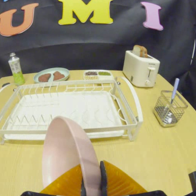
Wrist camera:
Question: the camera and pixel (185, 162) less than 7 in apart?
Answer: No

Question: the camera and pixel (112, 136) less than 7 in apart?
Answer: No

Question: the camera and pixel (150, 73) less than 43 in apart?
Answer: Yes

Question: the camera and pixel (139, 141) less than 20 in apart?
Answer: Yes

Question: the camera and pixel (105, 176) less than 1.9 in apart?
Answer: No

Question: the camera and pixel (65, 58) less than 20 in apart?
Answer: No

